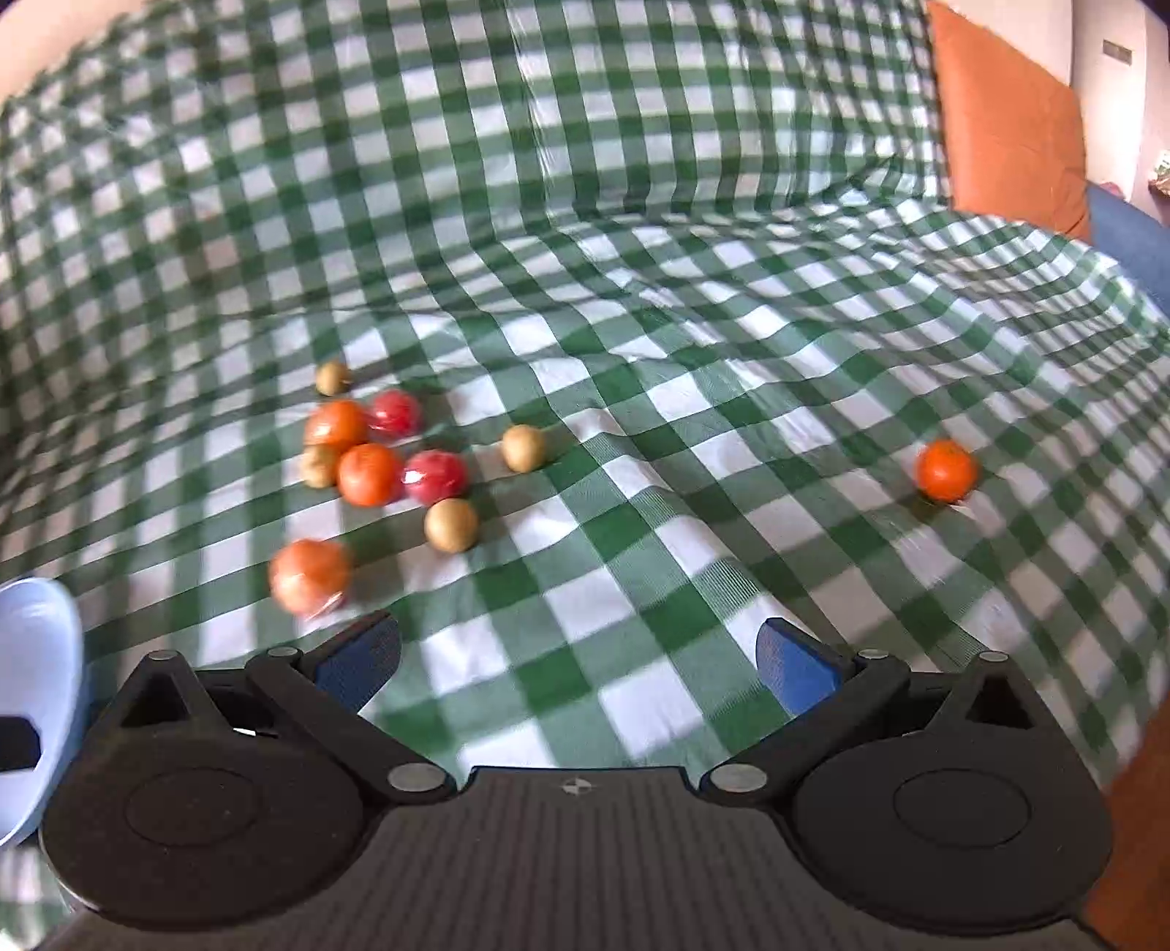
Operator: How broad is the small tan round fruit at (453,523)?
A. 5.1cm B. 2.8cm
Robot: B.
